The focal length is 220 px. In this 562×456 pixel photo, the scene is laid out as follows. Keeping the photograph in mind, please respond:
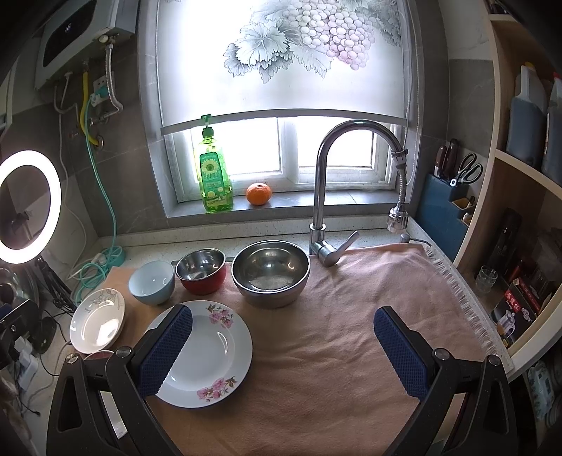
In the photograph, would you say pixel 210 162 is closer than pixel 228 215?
Yes

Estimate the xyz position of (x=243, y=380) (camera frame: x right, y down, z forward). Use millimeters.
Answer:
(-55, 195, 262)

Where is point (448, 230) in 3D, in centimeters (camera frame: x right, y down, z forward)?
(46.6, -3.6, 47.9)

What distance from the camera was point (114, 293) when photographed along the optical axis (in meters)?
0.385

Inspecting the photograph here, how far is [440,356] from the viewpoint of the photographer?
0.061 m

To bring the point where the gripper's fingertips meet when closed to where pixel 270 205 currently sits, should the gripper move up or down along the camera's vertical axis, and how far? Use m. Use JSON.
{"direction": "up", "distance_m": 0.149}

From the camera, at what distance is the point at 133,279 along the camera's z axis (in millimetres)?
383

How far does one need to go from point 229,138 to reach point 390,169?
0.569 m

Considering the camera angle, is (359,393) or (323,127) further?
(323,127)

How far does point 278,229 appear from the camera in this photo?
647 millimetres

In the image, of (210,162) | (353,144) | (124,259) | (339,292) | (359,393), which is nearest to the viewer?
(359,393)

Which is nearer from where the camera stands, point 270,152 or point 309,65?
point 309,65

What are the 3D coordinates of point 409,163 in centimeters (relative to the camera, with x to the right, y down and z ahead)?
(41.6, -26.3, 59.1)

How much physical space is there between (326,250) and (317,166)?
0.594 feet

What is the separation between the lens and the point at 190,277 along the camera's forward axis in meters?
0.439

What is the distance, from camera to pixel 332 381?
27.1 centimetres

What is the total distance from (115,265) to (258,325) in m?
0.527

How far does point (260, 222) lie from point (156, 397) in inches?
20.51

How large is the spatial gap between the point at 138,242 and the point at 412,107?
3.331 feet

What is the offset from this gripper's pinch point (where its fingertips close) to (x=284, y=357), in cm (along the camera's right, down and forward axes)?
(0.2, 14.4, 18.2)

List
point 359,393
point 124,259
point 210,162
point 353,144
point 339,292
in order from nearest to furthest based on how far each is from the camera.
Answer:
1. point 359,393
2. point 339,292
3. point 210,162
4. point 124,259
5. point 353,144

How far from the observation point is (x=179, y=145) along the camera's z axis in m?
0.598

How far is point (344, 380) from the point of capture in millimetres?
272

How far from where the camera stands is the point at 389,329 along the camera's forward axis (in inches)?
3.62

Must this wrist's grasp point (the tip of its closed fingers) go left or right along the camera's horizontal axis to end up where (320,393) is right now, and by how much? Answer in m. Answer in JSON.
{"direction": "right", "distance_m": 0.054}

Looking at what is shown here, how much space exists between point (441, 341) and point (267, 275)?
370 millimetres

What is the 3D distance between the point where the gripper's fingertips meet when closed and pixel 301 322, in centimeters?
26.0
